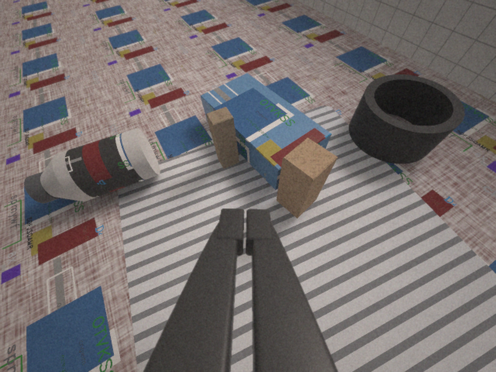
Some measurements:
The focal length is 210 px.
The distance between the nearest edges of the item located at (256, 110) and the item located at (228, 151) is 0.5 centimeters.
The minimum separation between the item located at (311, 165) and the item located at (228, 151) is 6.6 centimeters.
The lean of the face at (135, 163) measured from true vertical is 29°.
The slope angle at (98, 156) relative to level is 21°.
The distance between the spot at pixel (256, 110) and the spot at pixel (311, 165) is 11.7 centimeters.
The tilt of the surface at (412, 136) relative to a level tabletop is 90°.
